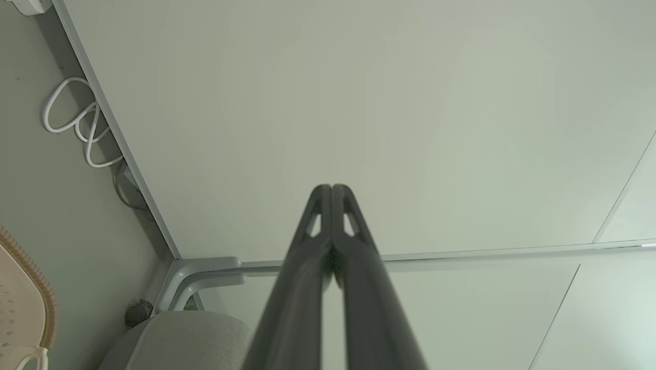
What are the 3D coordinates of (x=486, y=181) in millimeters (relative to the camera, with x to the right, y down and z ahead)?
(380, -10, 758)

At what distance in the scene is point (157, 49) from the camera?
1.903ft

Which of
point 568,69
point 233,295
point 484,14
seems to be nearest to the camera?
point 484,14

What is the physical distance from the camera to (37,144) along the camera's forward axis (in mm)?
573

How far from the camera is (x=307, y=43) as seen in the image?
572mm

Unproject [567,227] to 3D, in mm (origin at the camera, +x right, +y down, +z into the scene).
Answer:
(651, 115, 844)

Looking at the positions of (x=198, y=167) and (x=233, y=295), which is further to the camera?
(x=233, y=295)

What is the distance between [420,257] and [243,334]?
50.9cm

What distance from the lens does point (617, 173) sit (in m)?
0.741

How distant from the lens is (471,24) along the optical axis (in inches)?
21.74

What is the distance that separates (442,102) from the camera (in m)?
0.642

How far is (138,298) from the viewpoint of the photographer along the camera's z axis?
0.843 metres

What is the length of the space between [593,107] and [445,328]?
2.729ft

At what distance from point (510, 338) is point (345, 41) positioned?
3.917 feet

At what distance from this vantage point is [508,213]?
81.9cm

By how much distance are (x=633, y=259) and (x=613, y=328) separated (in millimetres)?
394

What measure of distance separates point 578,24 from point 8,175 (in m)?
1.020

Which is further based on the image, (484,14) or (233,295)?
(233,295)

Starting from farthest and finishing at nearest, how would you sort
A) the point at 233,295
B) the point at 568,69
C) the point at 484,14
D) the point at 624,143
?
the point at 233,295 → the point at 624,143 → the point at 568,69 → the point at 484,14

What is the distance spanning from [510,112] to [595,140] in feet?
0.767

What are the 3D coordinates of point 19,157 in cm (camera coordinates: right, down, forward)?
(-52.1, -4.6, 53.7)

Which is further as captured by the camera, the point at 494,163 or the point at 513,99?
the point at 494,163

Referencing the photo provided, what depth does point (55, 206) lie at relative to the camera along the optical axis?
0.608 m
